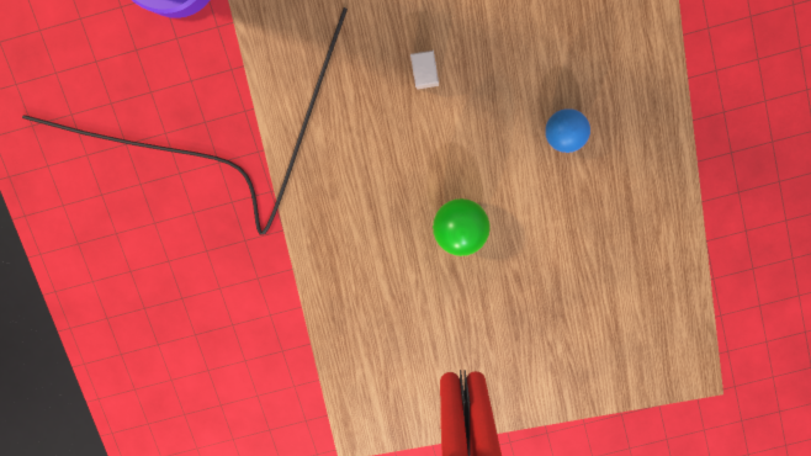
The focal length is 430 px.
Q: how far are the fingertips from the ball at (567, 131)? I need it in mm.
294
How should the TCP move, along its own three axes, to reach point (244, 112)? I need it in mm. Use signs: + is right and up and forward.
-204, +121, +300
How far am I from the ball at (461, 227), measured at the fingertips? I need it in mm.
241
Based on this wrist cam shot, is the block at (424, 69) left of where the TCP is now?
Yes.
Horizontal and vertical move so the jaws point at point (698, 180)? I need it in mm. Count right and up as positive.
+267, +51
